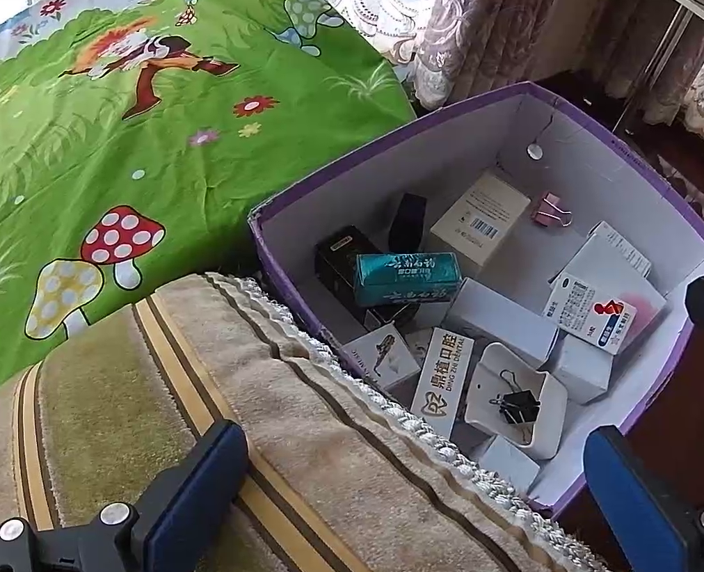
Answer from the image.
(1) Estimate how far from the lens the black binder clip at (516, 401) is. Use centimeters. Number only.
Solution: 27.9
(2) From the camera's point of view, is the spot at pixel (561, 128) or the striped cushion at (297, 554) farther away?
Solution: spot at pixel (561, 128)
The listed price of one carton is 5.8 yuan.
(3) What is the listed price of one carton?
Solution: The listed price of one carton is 5.8 yuan.
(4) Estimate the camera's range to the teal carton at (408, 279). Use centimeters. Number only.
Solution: 28.3
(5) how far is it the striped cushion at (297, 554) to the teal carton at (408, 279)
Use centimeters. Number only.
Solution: 21.5
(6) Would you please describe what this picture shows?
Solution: The picture shows an open, purple-edged box holding small cartons and binder clips, beside a striped padded furnishing and a green fabric printed with cartoon mushrooms and flowers, with two gripper fingers in the foreground.
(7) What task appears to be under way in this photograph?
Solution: The gripper appears to be positioned to pick up or put away small items in an open container.
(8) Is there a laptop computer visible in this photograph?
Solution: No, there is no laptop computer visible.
